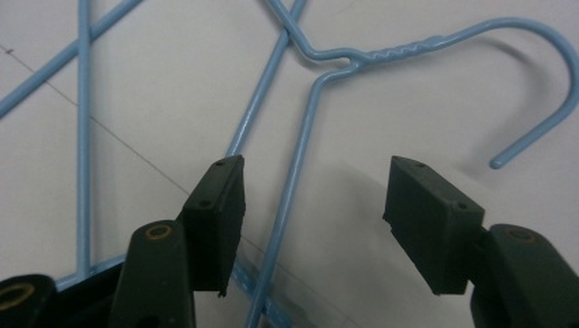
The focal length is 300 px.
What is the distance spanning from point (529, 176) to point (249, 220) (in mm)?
116

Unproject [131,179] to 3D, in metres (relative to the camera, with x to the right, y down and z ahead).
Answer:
(-0.067, 0.007, 0.127)

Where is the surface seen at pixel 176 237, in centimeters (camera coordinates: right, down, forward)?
(-2.4, 1.6, 6.4)

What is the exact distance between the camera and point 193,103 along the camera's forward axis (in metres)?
0.131

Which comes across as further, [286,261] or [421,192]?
[286,261]

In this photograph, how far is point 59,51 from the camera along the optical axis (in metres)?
0.138

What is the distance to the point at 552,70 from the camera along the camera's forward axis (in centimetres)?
12.8

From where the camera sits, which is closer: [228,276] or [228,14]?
[228,276]

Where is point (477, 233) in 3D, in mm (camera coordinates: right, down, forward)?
(42, 16, 66)

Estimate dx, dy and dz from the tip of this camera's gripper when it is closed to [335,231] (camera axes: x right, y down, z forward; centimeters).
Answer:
(1.0, 2.1, 0.7)

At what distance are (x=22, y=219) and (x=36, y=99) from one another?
0.054 meters

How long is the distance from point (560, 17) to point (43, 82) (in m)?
0.236

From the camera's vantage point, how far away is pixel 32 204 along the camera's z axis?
4.98 inches

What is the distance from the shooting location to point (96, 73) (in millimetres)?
135

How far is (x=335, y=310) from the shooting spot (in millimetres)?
115

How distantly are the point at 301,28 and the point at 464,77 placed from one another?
0.248 feet

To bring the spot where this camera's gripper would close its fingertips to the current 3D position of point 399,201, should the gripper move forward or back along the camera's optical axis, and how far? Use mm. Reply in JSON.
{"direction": "back", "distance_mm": 26}

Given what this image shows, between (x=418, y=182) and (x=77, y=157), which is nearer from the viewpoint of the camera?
(x=418, y=182)

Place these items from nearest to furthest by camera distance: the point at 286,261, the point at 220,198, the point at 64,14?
the point at 220,198 < the point at 286,261 < the point at 64,14

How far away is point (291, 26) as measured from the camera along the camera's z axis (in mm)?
133

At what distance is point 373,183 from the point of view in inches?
4.82

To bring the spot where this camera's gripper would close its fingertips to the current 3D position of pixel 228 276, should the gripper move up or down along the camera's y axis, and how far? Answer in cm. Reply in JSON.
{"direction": "down", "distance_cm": 2.3}

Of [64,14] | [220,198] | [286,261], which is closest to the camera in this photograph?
[220,198]

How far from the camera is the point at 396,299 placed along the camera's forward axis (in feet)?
0.375

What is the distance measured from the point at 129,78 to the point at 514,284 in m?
0.152

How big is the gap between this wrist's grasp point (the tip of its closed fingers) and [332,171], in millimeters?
15

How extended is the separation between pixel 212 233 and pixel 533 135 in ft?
0.434
